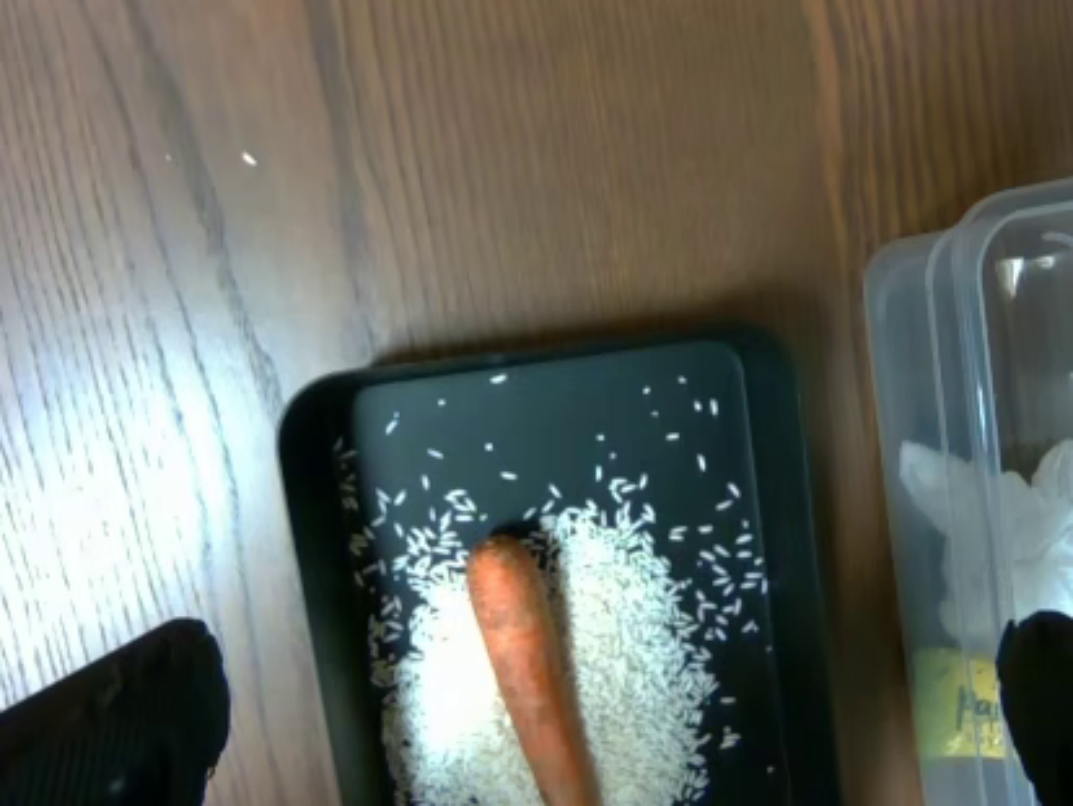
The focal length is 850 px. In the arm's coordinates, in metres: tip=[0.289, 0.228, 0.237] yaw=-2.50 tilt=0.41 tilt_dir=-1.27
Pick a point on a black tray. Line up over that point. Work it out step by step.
Black tray: at (563, 397)
Spot straight below the gripper: (516, 403)
Gap right in the picture ≈ 0.018 m
Gap up in the picture ≈ 0.001 m
Picture right, in the arm's axes = (cos(yaw), sin(yaw)) = (cos(-2.50), sin(-2.50)) = (-0.801, -0.598)
Picture up, in the arm's axes = (-sin(yaw), cos(yaw)) = (0.598, -0.801)
Move = gap right × picture right + gap up × picture up = 0.018 × (-0.801, -0.598) + 0.001 × (0.598, -0.801) = (-0.014, -0.012) m
Goal = tip + move = (0.289, 0.228) + (-0.014, -0.012) = (0.275, 0.216) m
Length of the move = √((-0.014)² + (-0.012)²) = 0.018 m
Lined up before moving (within 0.02 m)? 0.018 < 0.02, so yes
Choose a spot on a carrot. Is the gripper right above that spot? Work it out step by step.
Carrot: at (506, 587)
Spot straight below the gripper: (516, 403)
Gap right in the picture ≈ -0.004 m
Gap up in the picture ≈ -0.068 m
Picture right, in the arm's axes = (cos(yaw), sin(yaw)) = (cos(-2.50), sin(-2.50)) = (-0.801, -0.598)
Picture up, in the arm's axes = (-sin(yaw), cos(yaw)) = (0.598, -0.801)
Move = gap right × picture right + gap up × picture up = -0.004 × (-0.801, -0.598) + (-0.068) × (0.598, -0.801) = (-0.037, 0.057) m
Goal = tip + move = (0.289, 0.228) + (-0.037, 0.057) = (0.252, 0.285) m
Length of the move = √((-0.037)² + 0.057²) = 0.068 m
Lined up (within 0.02 m)? 0.068 ≥ 0.02, so no
